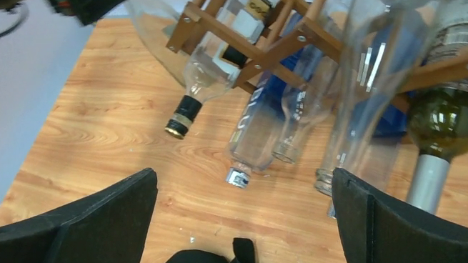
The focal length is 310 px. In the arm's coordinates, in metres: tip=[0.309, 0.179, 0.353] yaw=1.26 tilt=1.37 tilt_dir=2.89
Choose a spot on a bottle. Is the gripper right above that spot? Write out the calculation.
Bottle: at (451, 106)
Going straight down, the gripper lands at: (322, 257)
Offset right in the image ≈ 0.152 m
Offset up in the image ≈ 0.108 m
Image right, in the arm's axes = (cos(yaw), sin(yaw)) = (cos(1.26), sin(1.26)) = (0.306, 0.952)
Image up, in the arm's axes = (-sin(yaw), cos(yaw)) = (-0.952, 0.306)
Move = offset right × image right + offset up × image up = 0.152 × (0.306, 0.952) + 0.108 × (-0.952, 0.306) = (-0.056, 0.178) m
Goal = tip + move = (0.309, 0.179) + (-0.056, 0.178) = (0.253, 0.357) m
Distance to move = √((-0.056)² + 0.178²) = 0.187 m
Lined up (within 0.02 m)? 0.187 ≥ 0.02, so no
